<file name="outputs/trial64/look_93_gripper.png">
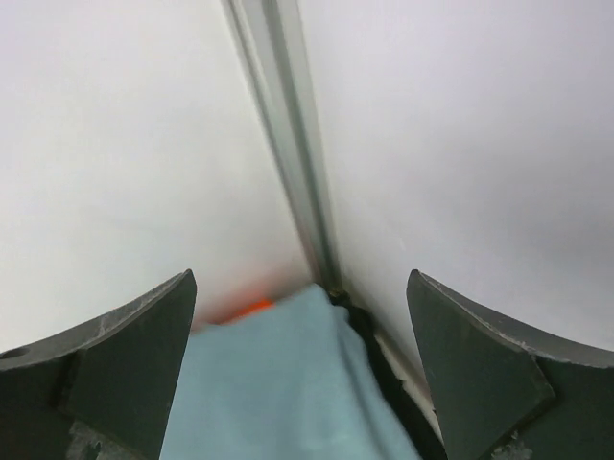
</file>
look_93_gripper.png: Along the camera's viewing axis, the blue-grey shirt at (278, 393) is 13.4 inches out.
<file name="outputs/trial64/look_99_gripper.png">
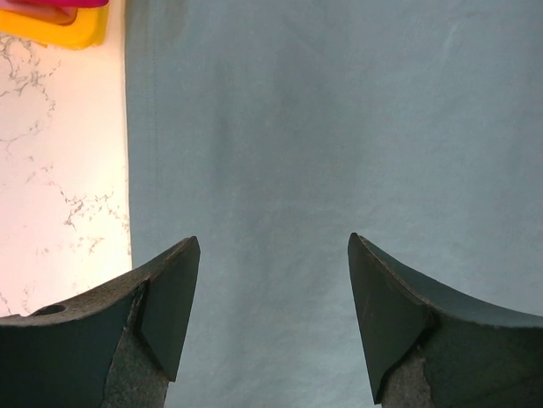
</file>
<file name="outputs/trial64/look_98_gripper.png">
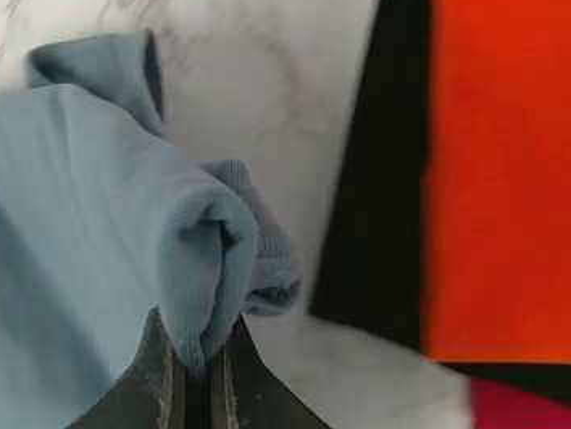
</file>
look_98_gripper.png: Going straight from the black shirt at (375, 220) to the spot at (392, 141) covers 1.5 inches.
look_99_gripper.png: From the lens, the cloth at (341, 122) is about 12.2 inches away.
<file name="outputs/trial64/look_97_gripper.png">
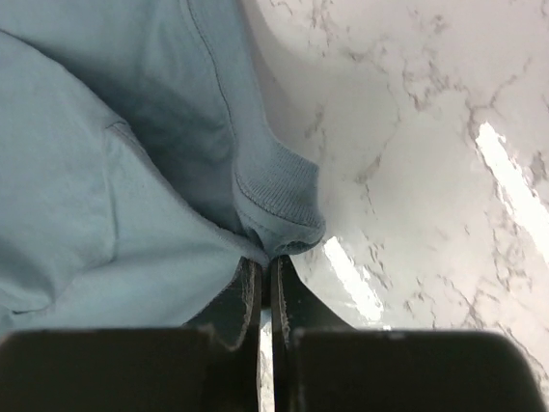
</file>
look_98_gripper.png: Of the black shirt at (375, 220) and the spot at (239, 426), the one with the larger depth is the black shirt at (375, 220).
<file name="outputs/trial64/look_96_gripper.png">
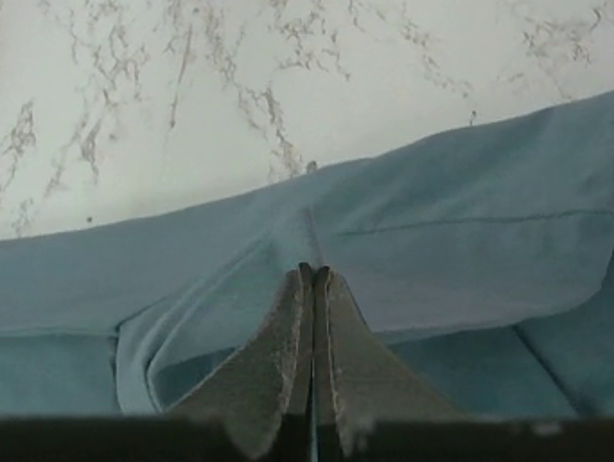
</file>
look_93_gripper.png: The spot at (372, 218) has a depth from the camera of 9.9 inches.
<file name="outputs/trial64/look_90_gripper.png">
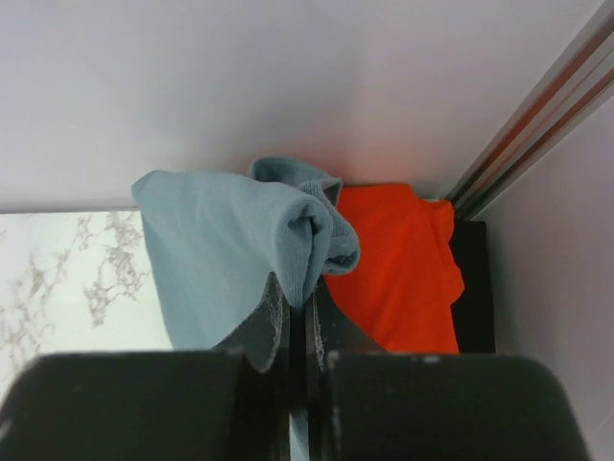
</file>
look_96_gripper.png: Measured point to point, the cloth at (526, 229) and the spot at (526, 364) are 2.3 inches apart.
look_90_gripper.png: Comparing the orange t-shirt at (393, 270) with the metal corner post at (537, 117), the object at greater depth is the orange t-shirt.
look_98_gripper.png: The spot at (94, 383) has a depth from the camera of 12.0 inches.
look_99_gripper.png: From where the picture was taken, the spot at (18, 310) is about 11.6 inches away.
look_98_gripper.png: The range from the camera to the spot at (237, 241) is 5.0 inches.
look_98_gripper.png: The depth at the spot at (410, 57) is 11.9 inches.
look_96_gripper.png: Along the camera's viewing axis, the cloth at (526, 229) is 12.2 inches out.
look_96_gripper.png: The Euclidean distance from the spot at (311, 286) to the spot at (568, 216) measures 8.0 inches.
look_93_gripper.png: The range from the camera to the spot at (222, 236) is 12.2 inches.
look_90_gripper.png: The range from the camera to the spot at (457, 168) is 15.1 inches.
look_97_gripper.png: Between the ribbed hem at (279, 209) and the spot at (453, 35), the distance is 3.8 inches.
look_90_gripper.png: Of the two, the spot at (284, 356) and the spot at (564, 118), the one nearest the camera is the spot at (284, 356).
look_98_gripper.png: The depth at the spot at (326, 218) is 12.9 inches.
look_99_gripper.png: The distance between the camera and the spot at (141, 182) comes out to 11.5 inches.
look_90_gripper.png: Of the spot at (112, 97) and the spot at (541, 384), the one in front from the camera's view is the spot at (541, 384).
